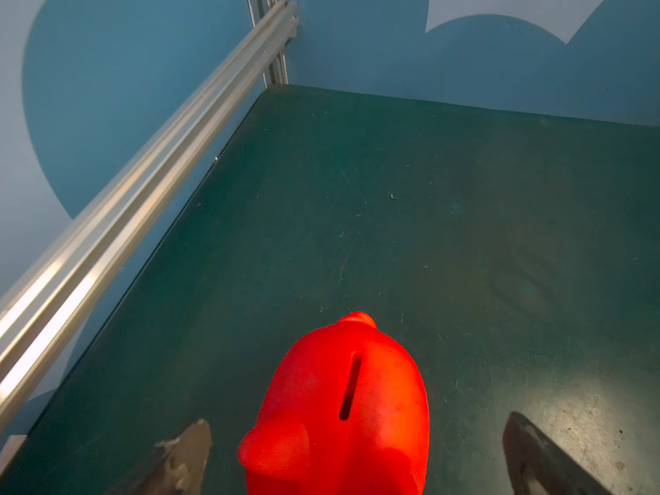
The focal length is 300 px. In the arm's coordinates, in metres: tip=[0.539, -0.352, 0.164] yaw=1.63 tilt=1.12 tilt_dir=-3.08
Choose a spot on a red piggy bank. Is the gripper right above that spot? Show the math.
Red piggy bank: pixel (348, 401)
Going straight down, the gripper lands at: (356, 428)
Error right in the image ≈ -0.003 m
Error up in the image ≈ 0.011 m
Image right, in the arm's axes = (cos(yaw), sin(yaw)) = (cos(1.63), sin(1.63)) = (-0.059, 0.998)
Image up, in the arm's axes = (-sin(yaw), cos(yaw)) = (-0.998, -0.059)
Move = error right · image right + error up · image up = -0.003 · (-0.059, 0.998) + 0.011 · (-0.998, -0.059) = (-0.011, -0.004) m
New position = tip + move = (0.539, -0.352) + (-0.011, -0.004) = (0.528, -0.356) m
Distance to move = √((-0.011)² + (-0.004)²) = 0.012 m
Lined up (within 0.02 m)? 0.012 < 0.02, so yes
